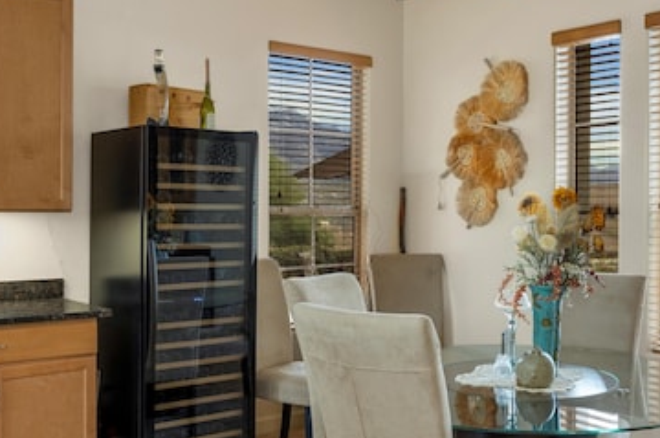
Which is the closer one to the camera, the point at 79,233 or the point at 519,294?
the point at 519,294

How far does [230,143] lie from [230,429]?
1431 millimetres

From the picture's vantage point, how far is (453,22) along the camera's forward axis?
5.37 metres

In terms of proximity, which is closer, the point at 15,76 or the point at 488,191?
the point at 15,76

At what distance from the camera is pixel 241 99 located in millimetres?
4987

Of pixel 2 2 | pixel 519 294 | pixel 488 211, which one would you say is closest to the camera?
pixel 519 294

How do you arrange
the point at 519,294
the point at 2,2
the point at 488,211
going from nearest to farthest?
the point at 519,294 → the point at 2,2 → the point at 488,211

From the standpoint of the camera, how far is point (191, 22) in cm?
481

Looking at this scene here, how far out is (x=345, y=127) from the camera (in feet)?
18.0

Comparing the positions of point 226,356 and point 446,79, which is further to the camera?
point 446,79

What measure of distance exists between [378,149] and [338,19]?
0.89m

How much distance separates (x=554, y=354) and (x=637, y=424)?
0.76 metres

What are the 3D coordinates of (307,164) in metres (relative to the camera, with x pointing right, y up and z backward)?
(-0.14, 0.35, -5.28)

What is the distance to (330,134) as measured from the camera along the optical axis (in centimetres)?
541

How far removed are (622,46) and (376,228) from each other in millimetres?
2028

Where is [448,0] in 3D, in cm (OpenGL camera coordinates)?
(78, 143, -541)

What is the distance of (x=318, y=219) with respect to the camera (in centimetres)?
532

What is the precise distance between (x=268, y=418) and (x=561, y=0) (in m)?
3.02

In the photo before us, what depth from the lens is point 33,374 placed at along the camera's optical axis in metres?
3.73

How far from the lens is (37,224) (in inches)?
169

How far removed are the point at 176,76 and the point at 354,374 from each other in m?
2.93

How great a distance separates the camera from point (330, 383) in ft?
7.70

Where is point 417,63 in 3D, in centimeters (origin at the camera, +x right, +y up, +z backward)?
(60, 107, -565)
